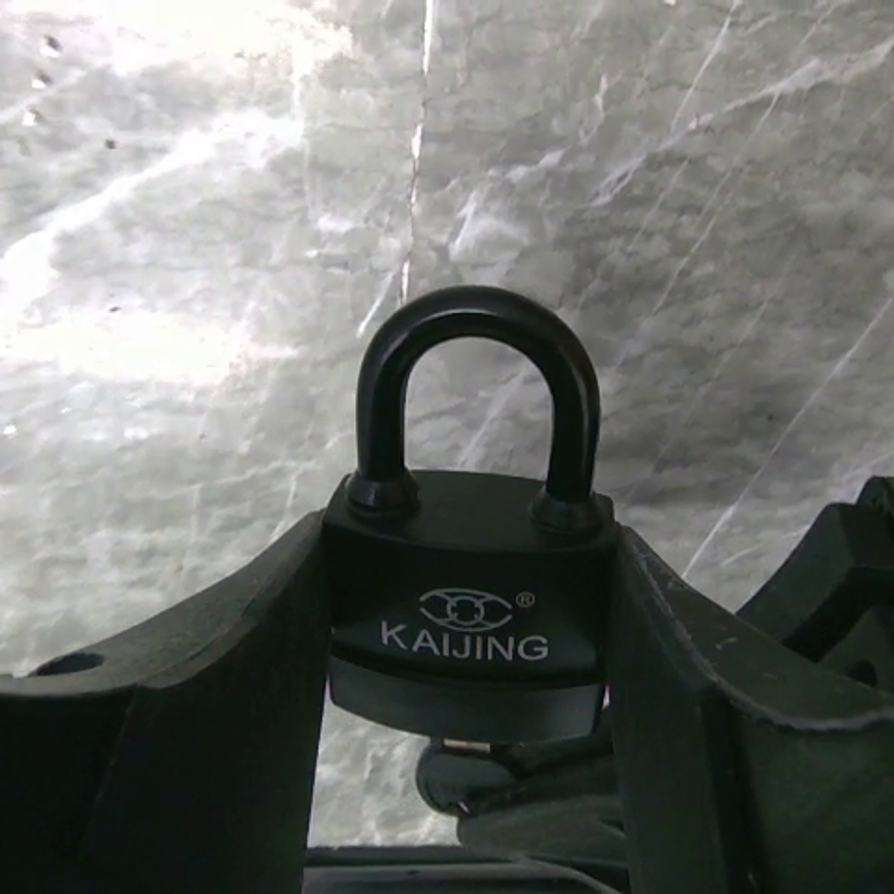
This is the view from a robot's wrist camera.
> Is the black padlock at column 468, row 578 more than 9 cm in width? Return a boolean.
False
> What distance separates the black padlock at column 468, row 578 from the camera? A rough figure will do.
12 cm
